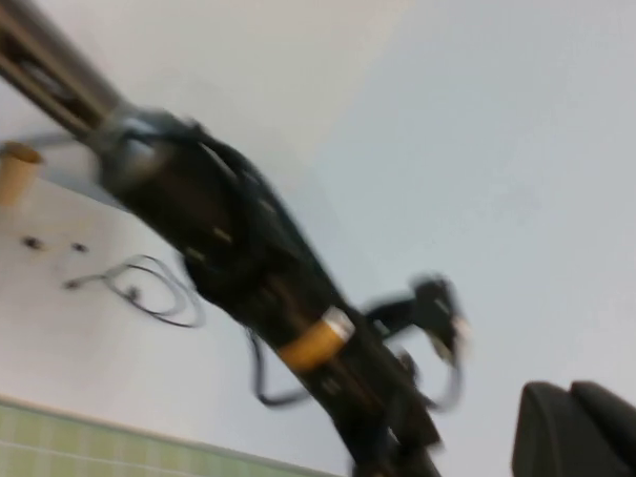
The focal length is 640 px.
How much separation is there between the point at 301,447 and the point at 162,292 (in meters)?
0.306

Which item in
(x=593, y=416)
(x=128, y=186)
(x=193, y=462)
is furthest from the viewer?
(x=193, y=462)

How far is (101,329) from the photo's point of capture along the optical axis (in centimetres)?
86.2

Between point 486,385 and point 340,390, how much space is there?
1.702 feet

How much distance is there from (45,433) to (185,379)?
23.0cm

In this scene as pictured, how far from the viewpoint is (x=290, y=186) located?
1012 millimetres

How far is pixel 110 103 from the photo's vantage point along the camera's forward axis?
13.41 inches

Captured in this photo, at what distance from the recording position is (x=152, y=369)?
863 millimetres

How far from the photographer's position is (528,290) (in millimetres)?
831

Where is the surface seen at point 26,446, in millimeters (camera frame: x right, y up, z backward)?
(-301, -215, -656)

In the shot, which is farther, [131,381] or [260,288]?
[131,381]

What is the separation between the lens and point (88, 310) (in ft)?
2.866

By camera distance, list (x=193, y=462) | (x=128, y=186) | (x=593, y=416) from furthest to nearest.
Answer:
(x=193, y=462)
(x=128, y=186)
(x=593, y=416)

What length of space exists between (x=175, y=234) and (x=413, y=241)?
1.968ft

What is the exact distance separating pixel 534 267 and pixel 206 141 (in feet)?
1.883

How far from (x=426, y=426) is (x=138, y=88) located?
639mm

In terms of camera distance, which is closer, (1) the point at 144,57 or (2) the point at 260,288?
(2) the point at 260,288

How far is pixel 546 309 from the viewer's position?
0.818 metres

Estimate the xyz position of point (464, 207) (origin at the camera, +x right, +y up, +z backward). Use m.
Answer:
(0.200, 0.042, -0.880)

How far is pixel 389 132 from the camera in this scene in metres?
0.930

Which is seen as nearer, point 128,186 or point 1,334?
point 128,186

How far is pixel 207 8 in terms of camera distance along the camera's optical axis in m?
0.838

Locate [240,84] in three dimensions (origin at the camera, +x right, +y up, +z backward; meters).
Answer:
(-0.108, 0.215, -0.897)
